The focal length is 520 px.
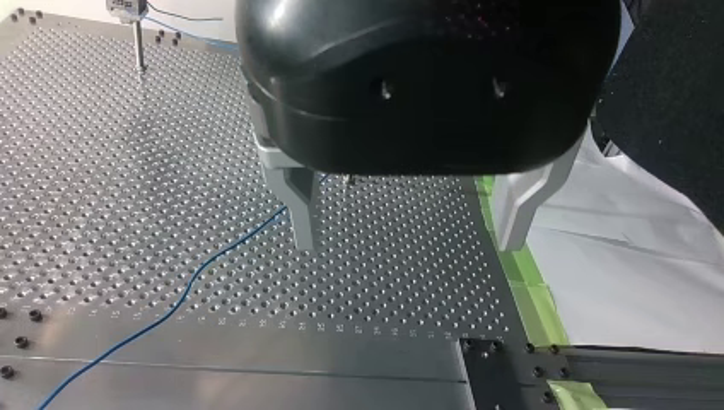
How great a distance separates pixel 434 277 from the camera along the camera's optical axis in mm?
627

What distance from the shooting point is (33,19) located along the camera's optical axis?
36.19 inches

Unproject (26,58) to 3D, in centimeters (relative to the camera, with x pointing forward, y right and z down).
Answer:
(81.6, -53.7, -25.5)

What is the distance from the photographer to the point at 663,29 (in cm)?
89.2

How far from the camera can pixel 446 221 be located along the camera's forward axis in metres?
0.716

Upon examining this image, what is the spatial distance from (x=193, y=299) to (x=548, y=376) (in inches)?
14.93

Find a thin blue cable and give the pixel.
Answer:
(205, 263)

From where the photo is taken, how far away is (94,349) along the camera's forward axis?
47.2cm

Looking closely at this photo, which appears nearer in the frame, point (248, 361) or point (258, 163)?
point (248, 361)

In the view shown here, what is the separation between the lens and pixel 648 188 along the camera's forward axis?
90.9 centimetres

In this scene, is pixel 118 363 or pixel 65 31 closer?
pixel 118 363

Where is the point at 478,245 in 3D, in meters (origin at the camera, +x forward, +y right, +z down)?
(0.689, 0.148, 0.032)

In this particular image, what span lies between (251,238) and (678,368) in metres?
0.520

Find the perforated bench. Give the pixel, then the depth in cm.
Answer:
[103,171], 65.4 cm

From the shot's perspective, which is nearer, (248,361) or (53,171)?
(248,361)

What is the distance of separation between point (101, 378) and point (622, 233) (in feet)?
2.324

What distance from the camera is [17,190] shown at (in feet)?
1.973

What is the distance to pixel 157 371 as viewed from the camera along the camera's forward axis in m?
0.468

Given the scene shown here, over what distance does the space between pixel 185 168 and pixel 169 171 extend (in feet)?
0.068
